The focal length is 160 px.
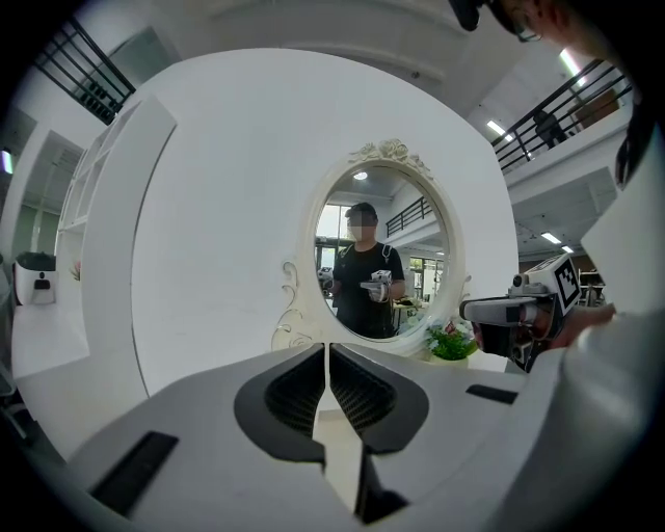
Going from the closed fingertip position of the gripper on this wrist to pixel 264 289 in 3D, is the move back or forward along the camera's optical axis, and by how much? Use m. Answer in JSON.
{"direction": "forward", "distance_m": 0.322}

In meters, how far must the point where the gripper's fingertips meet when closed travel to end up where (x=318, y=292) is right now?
0.302

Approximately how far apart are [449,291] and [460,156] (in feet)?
1.935

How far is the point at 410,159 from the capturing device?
43.9 cm

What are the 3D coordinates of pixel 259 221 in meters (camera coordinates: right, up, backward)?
(-0.215, 0.134, -0.441)

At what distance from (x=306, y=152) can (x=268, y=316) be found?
53.8cm

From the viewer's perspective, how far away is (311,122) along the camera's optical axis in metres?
0.464

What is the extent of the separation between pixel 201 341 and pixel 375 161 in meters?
0.843

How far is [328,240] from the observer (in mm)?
448

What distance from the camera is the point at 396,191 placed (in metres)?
0.485

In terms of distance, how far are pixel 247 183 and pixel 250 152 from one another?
5.45 inches

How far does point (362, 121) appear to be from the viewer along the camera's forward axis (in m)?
0.467

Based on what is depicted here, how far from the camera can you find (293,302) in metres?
0.411

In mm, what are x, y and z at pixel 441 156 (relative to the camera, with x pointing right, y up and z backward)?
(438, 437, -470)

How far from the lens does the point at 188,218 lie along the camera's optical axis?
1.440 ft

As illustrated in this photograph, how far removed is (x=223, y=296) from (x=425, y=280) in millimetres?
652

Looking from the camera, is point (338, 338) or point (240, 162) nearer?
point (338, 338)

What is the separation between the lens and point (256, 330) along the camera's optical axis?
0.426 m

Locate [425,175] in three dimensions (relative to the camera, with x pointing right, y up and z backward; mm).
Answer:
(326, 314, -447)

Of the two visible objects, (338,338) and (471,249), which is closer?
(338,338)

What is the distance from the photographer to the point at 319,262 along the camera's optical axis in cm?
43.4

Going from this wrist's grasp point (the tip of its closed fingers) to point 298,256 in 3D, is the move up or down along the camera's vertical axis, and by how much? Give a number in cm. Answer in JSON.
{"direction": "up", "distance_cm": 8.0}

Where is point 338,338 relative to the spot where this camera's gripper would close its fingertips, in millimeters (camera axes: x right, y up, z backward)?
(13, -141, -290)

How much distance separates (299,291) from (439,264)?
468 millimetres
